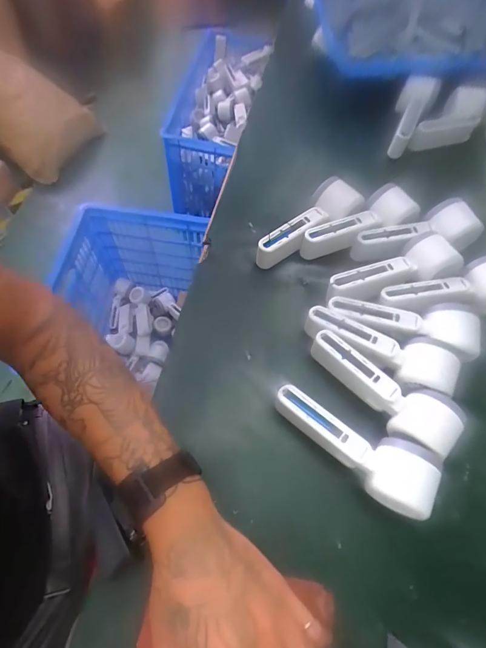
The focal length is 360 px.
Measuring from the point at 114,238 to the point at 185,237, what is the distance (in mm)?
194

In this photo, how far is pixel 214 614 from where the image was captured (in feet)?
0.747

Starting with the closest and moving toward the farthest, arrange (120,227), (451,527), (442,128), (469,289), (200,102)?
(451,527) < (469,289) < (442,128) < (120,227) < (200,102)

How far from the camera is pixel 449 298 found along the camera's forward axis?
16.50 inches

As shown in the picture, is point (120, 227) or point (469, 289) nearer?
point (469, 289)

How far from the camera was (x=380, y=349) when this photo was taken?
382 millimetres

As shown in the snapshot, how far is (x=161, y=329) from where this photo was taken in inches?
43.92

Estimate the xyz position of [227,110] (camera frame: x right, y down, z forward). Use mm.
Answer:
(-47, -648, 1082)

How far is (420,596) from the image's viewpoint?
0.316 m

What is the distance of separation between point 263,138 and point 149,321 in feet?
2.242

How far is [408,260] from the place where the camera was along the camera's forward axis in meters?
0.424

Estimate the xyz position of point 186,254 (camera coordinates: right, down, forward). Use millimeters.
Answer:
(-159, -195, 999)

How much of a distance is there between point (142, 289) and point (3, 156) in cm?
81.2

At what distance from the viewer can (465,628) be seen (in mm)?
306

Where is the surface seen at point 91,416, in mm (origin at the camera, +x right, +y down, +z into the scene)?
(-128, 78, 300)

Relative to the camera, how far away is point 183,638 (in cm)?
22.7

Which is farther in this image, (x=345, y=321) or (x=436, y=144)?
(x=436, y=144)

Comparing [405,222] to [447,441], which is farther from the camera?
[405,222]

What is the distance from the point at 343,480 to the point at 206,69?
122.2cm

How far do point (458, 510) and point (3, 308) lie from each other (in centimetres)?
45.1

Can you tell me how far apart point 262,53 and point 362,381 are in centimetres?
106.6

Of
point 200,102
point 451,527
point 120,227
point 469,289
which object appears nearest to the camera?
point 451,527

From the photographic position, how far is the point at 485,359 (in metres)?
0.411
